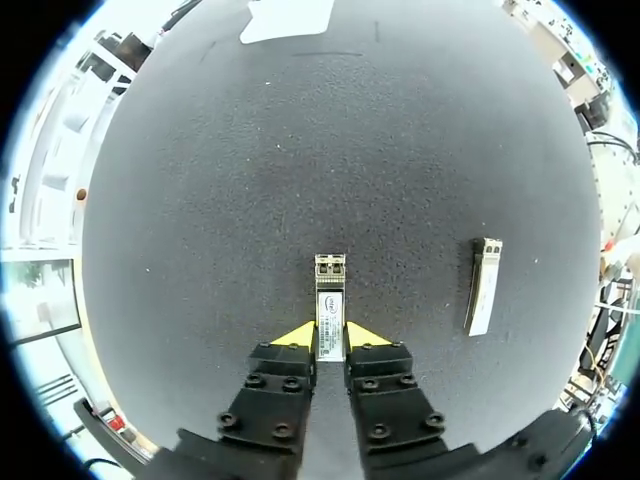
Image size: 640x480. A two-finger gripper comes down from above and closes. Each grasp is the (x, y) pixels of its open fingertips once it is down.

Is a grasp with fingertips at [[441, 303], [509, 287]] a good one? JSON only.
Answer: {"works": true}

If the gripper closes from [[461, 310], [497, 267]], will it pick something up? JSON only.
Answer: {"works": false, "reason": "slips"}

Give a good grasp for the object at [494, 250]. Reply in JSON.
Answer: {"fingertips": [[457, 288], [500, 287]]}

